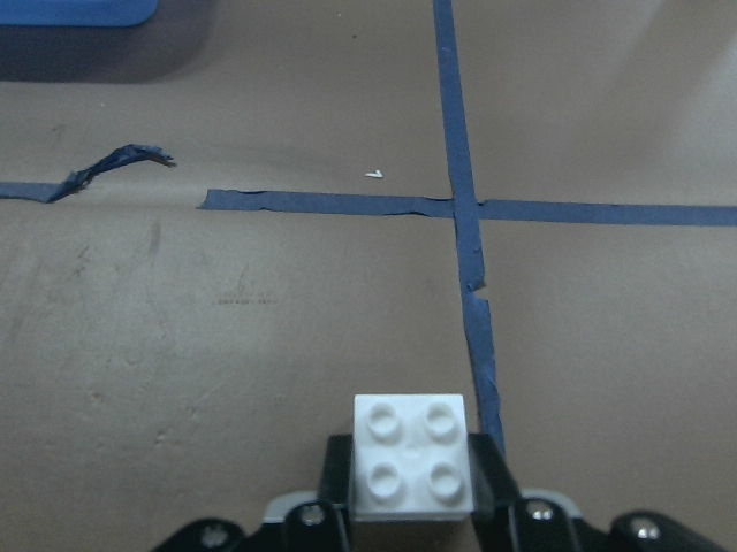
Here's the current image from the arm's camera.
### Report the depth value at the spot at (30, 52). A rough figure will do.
251 mm

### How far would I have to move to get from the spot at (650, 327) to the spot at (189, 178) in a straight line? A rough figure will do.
186 mm

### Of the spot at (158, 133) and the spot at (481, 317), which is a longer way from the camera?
the spot at (158, 133)

